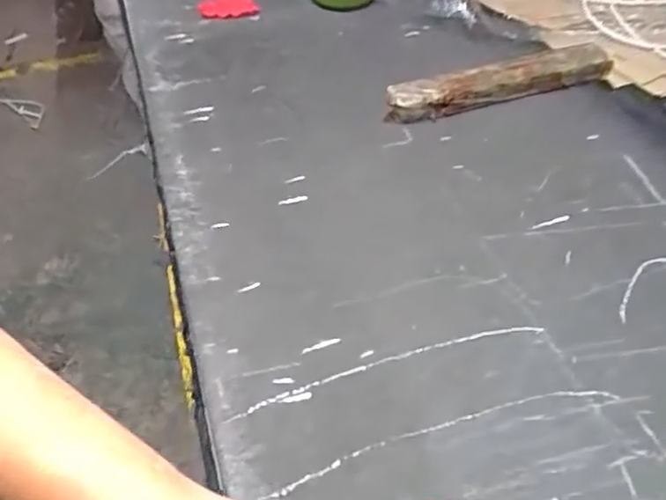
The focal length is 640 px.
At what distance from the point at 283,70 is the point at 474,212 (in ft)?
1.086

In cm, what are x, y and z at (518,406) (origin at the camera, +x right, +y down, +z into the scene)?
(13.4, 11.3, 46.1)

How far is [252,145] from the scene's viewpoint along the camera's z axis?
0.683 metres

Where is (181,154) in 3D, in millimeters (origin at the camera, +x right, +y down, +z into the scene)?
(-158, -99, 662)

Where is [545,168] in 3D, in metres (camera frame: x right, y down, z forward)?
(0.218, -0.083, 0.653)

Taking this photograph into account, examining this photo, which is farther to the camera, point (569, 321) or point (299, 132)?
point (299, 132)

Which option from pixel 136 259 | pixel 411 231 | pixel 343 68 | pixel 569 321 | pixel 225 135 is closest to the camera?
pixel 569 321

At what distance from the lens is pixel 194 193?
624 mm

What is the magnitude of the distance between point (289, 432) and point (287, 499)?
4.7 cm

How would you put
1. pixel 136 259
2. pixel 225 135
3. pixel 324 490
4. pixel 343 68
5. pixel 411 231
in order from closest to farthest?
pixel 324 490
pixel 411 231
pixel 225 135
pixel 343 68
pixel 136 259

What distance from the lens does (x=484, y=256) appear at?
56.8 cm

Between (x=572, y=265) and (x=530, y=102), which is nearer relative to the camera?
(x=572, y=265)

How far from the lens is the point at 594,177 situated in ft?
2.114

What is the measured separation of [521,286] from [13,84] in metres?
2.415

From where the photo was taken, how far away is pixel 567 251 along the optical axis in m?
0.569

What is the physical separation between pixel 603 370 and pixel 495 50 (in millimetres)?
482

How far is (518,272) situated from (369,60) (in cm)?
38.5

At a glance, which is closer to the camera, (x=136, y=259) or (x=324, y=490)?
(x=324, y=490)

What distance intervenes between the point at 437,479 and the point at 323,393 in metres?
0.101

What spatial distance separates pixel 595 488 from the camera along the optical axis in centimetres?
41.9

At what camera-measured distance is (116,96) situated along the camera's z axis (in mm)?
2403

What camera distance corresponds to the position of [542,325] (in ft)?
1.682

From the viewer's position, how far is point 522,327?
0.513m
